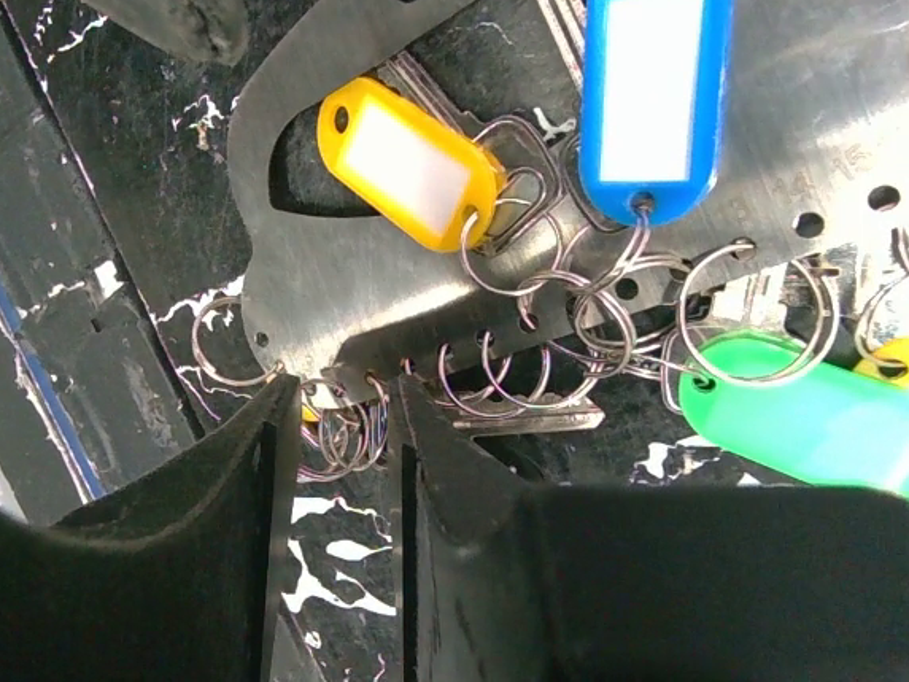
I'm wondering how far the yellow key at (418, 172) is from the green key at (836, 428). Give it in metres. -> around 0.087m
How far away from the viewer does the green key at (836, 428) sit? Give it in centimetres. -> around 11.4cm
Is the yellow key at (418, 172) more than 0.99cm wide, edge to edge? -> yes
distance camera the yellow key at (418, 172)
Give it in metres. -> around 0.139m
